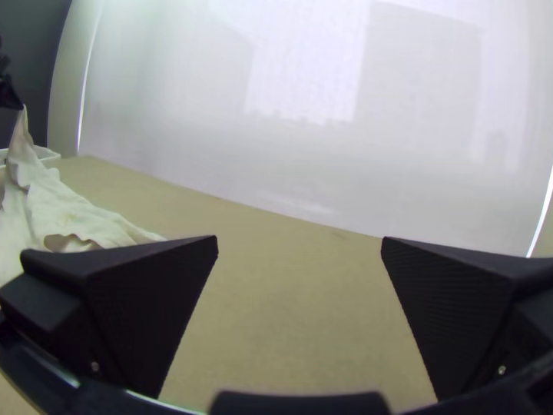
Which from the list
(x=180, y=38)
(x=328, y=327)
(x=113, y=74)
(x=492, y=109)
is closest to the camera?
(x=328, y=327)

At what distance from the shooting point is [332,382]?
20.0 centimetres

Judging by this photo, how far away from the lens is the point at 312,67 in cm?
59.0

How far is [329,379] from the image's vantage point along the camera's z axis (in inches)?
8.01

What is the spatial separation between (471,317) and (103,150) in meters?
1.206

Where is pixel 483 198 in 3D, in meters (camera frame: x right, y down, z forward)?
(0.520, -0.006, 0.519)

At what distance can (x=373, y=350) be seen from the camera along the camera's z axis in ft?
0.781

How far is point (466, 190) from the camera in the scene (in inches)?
20.95

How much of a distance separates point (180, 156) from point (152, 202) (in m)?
0.300

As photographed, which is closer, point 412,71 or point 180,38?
point 412,71

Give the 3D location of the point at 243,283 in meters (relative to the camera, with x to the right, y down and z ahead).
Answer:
(-0.043, 0.100, 0.334)

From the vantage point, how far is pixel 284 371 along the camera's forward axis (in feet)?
0.688

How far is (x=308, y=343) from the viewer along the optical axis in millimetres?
247

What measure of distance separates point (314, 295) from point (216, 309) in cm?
12.7

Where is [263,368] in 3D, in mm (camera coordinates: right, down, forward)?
(-16, 149, 211)

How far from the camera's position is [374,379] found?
201mm

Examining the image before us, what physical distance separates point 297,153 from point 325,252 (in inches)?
11.85

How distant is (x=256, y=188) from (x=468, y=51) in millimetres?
683

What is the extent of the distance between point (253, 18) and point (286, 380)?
2.609 feet

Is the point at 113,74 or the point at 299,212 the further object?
the point at 113,74

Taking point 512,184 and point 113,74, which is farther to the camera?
point 113,74

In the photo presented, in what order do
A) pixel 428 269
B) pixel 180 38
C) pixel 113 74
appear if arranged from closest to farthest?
pixel 428 269 < pixel 180 38 < pixel 113 74

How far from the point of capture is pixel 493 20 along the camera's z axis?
37.8 cm
